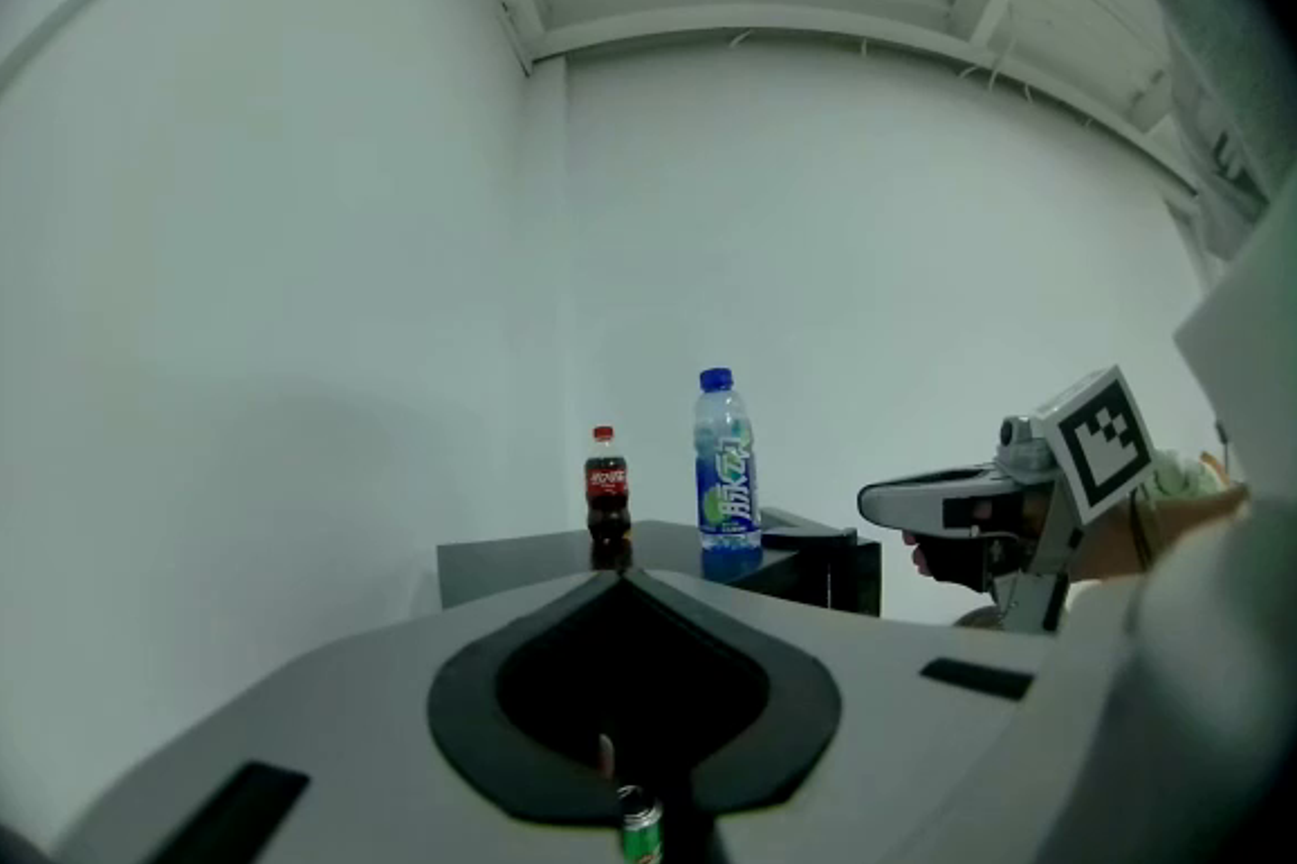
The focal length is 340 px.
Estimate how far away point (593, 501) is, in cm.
44.7
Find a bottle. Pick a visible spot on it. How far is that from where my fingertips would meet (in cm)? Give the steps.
Where the fingertips would meet: at (631, 551), depth ≈ 11.0 cm
Bottle: at (728, 499), depth ≈ 34.5 cm
Forward = object depth − fingertip depth = 34.5 − 11.0 = 23.5 cm
Right of the fingertips ≈ 12.1 cm
Down from the fingertips ≈ 5.9 cm
Straight-line distance = √(forward² + right² + down²) = √(23.5² + 12.1² + 5.9²) = 27.1 cm
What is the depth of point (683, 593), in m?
0.09
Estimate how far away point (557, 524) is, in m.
0.72
